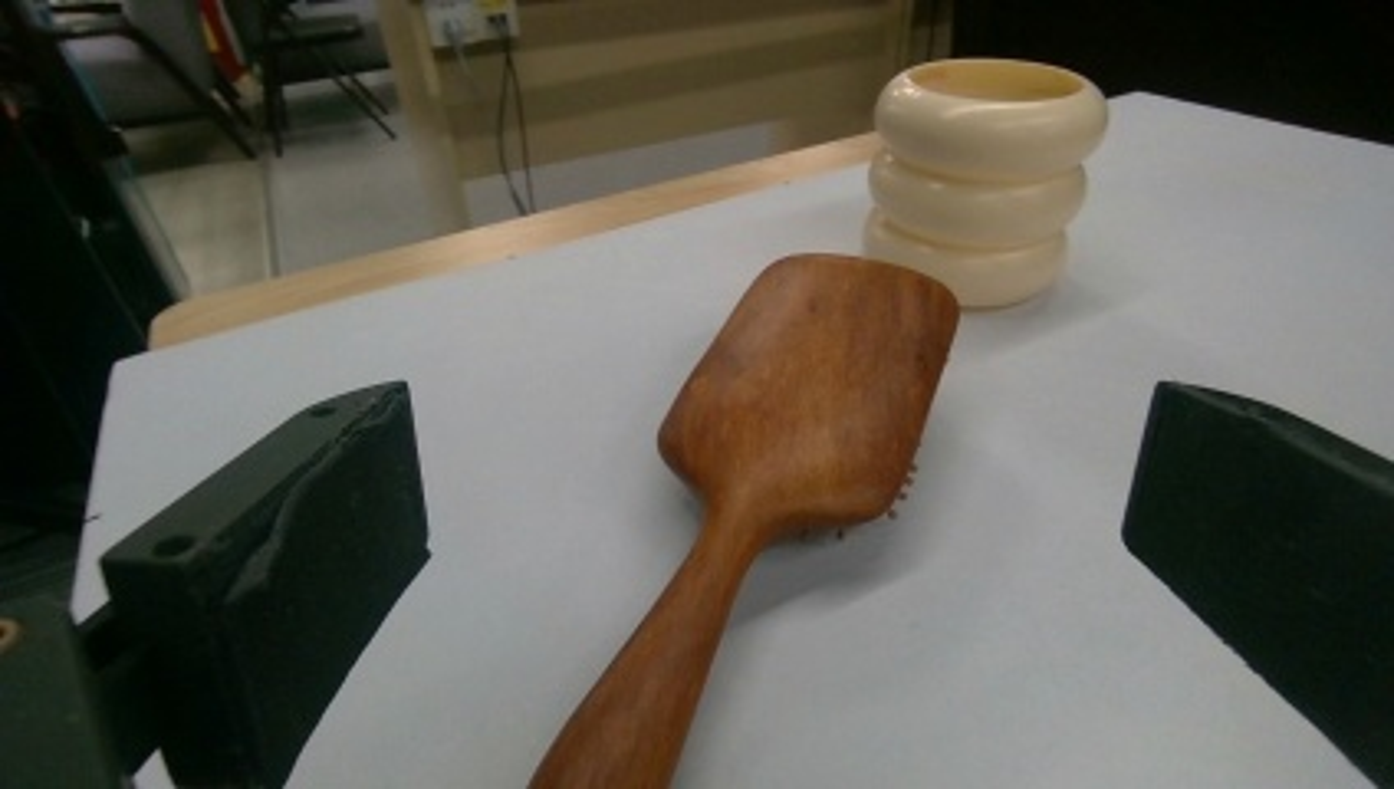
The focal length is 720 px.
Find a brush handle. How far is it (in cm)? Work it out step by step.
Location: (616, 747)
Opposite edges: (621, 651), (698, 702)
Size in pixels = sqrt((698 - 621)**2 + (702 - 651)**2) = 92 px
Real size ~ 2.3 cm
Depth = focal length * real size / size in pixels = 720 * 2.3 / 92 = 18.0 cm
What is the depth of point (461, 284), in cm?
40.1
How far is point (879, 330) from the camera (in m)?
0.259
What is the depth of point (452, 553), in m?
0.246
